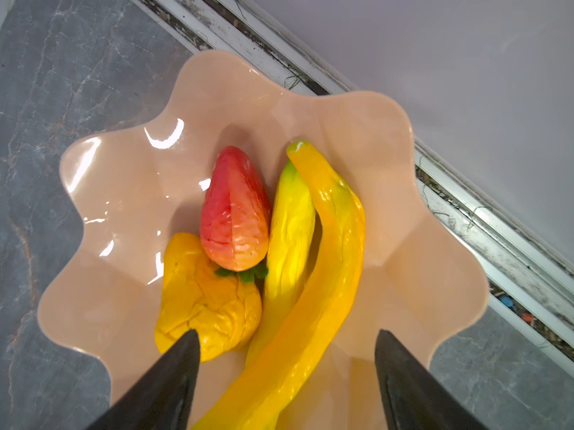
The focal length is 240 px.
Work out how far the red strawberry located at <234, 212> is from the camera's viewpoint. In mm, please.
142mm
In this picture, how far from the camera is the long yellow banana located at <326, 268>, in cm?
14.6cm
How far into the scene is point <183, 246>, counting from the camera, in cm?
16.6cm
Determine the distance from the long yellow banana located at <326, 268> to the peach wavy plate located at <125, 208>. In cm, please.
14.1cm
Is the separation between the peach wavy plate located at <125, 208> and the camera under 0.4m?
yes
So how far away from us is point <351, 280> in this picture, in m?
0.146m
